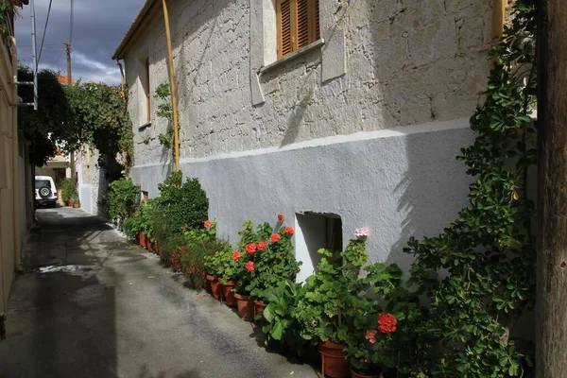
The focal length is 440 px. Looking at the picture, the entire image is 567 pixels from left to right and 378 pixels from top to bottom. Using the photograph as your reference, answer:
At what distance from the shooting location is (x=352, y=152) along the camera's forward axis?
13.1ft

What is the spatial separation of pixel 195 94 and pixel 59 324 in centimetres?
441

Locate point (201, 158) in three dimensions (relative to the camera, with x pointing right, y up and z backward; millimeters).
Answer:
(-1427, 536, -7688)

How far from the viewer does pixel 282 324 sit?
13.1ft

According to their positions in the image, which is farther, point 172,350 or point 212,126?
point 212,126

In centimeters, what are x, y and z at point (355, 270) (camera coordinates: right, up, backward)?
(64, -72, -387)

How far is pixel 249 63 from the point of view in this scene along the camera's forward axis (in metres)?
5.93

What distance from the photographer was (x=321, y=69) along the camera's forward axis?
14.7 ft

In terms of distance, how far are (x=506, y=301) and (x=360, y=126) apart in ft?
6.82

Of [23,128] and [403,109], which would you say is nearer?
[403,109]

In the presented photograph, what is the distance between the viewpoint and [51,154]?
14.5 metres

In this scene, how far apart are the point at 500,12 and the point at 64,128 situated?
11384mm

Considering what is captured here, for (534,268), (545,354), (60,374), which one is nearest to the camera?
(545,354)

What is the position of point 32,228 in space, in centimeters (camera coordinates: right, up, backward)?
(-806, -126, -1416)

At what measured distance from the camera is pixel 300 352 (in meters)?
3.95

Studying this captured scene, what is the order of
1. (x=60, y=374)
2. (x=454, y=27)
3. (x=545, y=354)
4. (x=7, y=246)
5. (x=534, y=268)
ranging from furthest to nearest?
(x=7, y=246) > (x=60, y=374) > (x=454, y=27) > (x=534, y=268) > (x=545, y=354)

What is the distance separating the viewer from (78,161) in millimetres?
26031

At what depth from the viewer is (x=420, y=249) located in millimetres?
2850

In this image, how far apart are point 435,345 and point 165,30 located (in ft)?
26.6

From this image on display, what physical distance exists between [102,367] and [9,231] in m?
3.58

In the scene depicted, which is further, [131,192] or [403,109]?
[131,192]

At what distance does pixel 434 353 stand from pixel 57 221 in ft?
56.5

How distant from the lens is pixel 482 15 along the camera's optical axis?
293cm
